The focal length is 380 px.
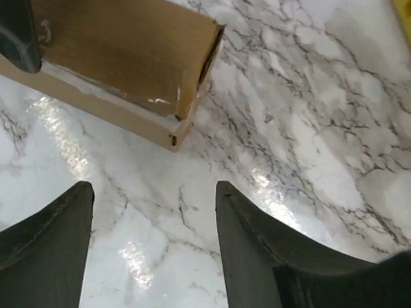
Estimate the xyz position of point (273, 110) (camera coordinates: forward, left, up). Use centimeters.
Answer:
(26.6, -4.6, 3.0)

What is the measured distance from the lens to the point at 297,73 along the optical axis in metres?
0.27

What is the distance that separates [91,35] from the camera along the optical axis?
0.531 ft

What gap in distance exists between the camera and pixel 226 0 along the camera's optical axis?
0.27m

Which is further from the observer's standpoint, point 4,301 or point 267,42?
point 267,42

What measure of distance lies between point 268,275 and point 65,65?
128 millimetres

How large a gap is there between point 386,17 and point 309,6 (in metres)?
0.05

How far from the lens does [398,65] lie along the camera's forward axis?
10.49 inches

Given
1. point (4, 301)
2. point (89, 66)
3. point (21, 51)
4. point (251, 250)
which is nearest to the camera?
point (4, 301)

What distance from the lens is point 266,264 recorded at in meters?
0.08

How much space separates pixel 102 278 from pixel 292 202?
5.66 inches

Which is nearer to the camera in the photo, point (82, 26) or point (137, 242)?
point (82, 26)

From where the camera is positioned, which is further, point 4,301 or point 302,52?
point 302,52

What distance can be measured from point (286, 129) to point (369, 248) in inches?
3.84

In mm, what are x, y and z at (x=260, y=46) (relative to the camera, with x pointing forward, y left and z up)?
(265, -38, 75)

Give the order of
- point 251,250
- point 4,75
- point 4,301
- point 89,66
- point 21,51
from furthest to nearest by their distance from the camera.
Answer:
point 4,75 > point 89,66 > point 21,51 > point 251,250 > point 4,301

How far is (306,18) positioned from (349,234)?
15.1 centimetres

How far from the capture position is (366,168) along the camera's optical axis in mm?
267

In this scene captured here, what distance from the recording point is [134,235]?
265mm

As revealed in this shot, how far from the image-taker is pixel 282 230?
0.10 metres

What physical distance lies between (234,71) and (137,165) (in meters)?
0.10

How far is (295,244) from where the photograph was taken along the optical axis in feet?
0.29

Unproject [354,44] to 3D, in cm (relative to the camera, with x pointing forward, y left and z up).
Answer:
(26.6, -10.2, 7.5)
